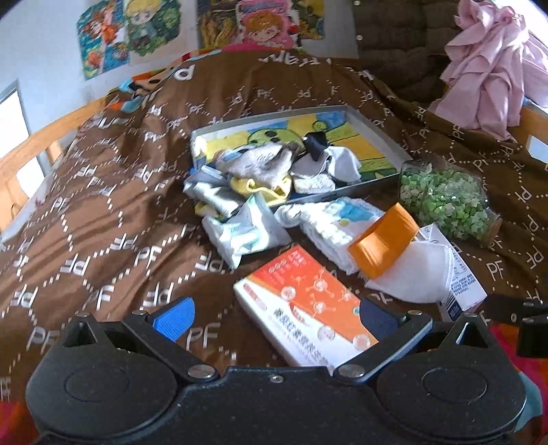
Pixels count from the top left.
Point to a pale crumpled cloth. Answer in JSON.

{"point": [243, 233]}

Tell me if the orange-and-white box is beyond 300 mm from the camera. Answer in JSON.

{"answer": false}

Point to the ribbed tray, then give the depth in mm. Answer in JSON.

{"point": null, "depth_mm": null}

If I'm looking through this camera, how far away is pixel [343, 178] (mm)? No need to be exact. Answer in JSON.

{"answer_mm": 389}

